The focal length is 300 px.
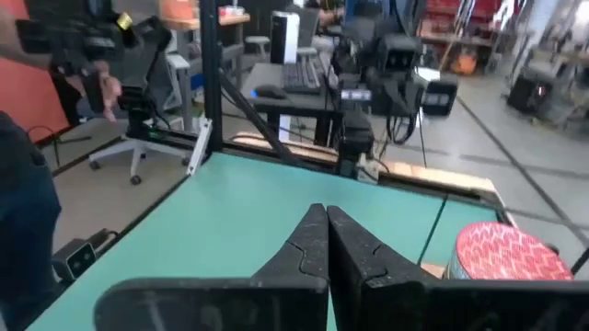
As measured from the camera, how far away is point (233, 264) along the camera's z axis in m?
0.512

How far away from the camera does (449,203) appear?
2.436 feet

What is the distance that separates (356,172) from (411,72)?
0.337 m

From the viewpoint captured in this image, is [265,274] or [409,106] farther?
[409,106]

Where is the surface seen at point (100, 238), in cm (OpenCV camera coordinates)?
(-34.1, 12.4, 51.1)

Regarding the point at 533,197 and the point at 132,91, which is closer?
the point at 132,91

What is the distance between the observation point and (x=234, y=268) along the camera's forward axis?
0.507 meters

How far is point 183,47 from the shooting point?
8.761ft

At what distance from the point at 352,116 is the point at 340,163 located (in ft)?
0.407

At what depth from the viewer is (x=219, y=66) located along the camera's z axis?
716mm

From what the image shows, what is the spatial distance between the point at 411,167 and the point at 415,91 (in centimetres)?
40.7

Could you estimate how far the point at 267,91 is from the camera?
1.240 meters

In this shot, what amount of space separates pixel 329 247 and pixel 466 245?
347mm

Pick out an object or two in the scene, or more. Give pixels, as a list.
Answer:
- person (22, 192)

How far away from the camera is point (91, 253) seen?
1.590 ft

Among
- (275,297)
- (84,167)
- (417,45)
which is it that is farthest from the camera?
(84,167)

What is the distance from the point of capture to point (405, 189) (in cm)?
77.9

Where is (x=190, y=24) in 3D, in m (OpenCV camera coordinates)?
(-0.854, -1.143, 2.360)
